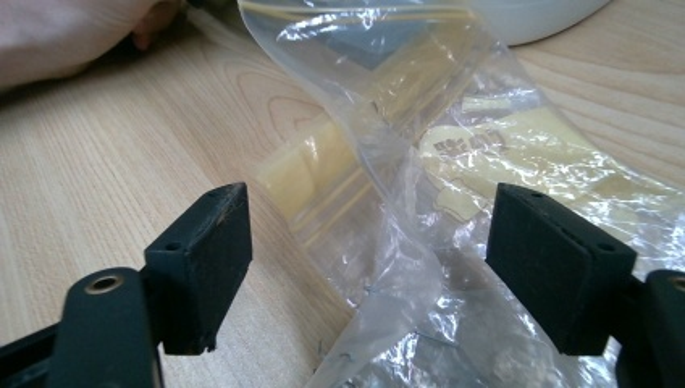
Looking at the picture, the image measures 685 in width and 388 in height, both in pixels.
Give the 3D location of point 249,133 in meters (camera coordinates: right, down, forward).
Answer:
(-0.042, -0.028, 0.160)

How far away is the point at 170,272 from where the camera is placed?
0.07 meters

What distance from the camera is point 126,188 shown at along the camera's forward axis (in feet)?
0.51

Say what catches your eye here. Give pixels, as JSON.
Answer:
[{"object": "crinkly clear plastic bag", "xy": [419, 201]}]

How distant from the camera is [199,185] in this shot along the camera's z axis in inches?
5.85

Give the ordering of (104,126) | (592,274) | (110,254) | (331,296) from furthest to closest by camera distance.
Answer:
(104,126) > (110,254) > (331,296) > (592,274)

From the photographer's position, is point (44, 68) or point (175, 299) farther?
point (44, 68)

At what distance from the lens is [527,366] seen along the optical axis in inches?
3.71

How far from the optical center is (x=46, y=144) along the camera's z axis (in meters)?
0.18

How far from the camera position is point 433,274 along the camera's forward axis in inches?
4.39

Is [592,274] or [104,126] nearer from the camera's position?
[592,274]

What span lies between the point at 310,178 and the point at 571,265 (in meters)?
0.10

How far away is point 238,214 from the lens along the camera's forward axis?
8.8cm

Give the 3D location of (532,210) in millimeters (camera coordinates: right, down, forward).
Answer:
(42, 4, 77)

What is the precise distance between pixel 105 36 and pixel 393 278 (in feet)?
0.60

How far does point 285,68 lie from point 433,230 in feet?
0.33

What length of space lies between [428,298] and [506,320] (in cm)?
2.2

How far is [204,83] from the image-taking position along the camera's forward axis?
0.19 metres
